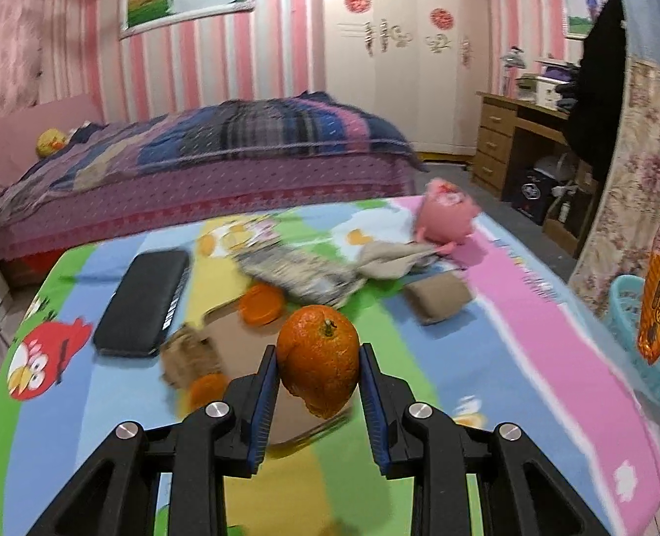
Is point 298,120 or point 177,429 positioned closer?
point 177,429

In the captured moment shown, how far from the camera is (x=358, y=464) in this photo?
163 millimetres

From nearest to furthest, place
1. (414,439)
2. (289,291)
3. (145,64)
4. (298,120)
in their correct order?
1. (414,439)
2. (289,291)
3. (298,120)
4. (145,64)

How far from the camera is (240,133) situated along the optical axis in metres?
0.964

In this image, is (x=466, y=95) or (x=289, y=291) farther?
(x=466, y=95)

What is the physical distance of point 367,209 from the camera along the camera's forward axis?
17.49 inches

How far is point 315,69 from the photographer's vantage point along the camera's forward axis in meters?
2.435

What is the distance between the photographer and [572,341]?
0.765ft

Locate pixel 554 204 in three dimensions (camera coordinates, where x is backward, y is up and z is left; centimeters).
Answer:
(-142.9, 39.1, -134.4)

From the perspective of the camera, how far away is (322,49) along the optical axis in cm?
195.5

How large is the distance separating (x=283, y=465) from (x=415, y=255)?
23.1 cm

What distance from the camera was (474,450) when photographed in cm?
6.1

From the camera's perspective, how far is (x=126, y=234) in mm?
982

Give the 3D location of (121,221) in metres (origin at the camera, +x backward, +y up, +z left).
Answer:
(-0.955, 0.185, 0.792)

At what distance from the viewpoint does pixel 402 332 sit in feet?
0.845

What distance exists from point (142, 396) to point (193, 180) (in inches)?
36.41

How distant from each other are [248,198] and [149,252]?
747 mm

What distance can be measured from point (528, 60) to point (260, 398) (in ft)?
8.709

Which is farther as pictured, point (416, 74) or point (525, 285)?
point (416, 74)

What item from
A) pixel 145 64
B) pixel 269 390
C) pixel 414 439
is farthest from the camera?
pixel 145 64

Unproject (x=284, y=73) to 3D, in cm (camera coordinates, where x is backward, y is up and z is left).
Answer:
(-241.4, 183.4, 40.3)

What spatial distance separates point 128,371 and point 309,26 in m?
3.068

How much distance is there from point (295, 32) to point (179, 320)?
296.6 cm
